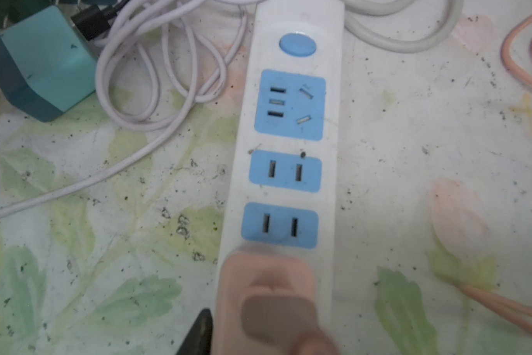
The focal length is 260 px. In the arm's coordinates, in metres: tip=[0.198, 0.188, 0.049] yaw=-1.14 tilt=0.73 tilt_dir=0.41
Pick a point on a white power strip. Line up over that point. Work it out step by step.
White power strip: pixel (280, 205)
Where the gripper would land: (251, 323)
Offset right in the image ≈ 0.014 m
Offset up in the image ≈ 0.042 m
Image right, in the arm's axes = (cos(yaw), sin(yaw)) = (cos(-1.14), sin(-1.14)) = (0.418, -0.909)
Image up, in the arm's axes = (-sin(yaw), cos(yaw)) = (0.909, 0.418)
Move = offset right * image right + offset up * image up = 0.014 * (0.418, -0.909) + 0.042 * (0.909, 0.418) = (0.044, 0.005) m
New position = tip + move = (0.198, 0.188) + (0.044, 0.005) = (0.242, 0.193) m
Distance to move = sqrt(0.044^2 + 0.005^2) = 0.044 m
Lined up to begin with (within 0.02 m)? 0.044 >= 0.02, so no
